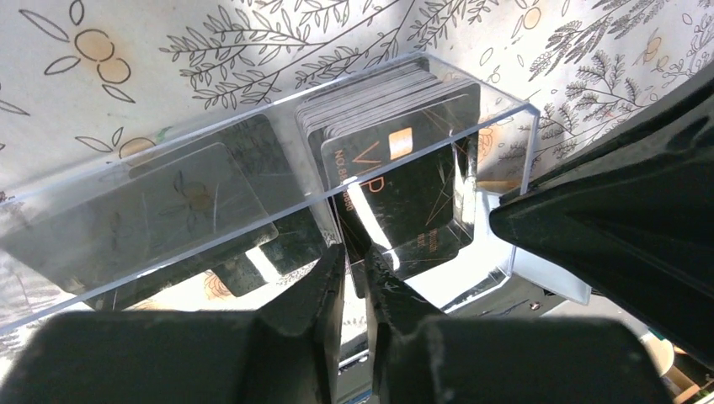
Q1. Find the depth of pixel column 190, row 55. I need it in millimeters. Reply in plain English.
A1. The camera is 118 mm from pixel column 190, row 55.

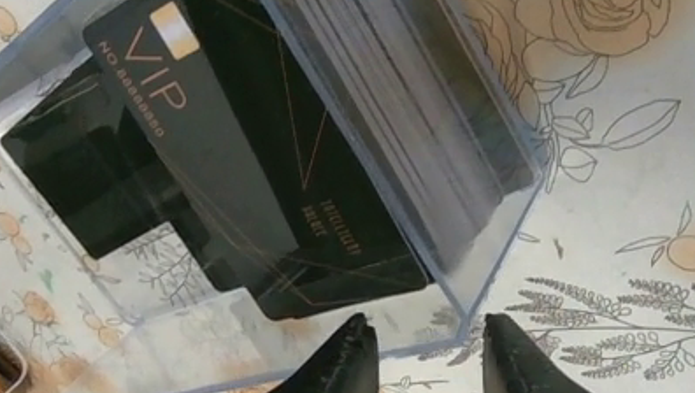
Q2. Find the depth of pixel column 139, row 248. I need it in millimeters. Reply in plain English.
A2. The camera is 284 mm from pixel column 139, row 248.

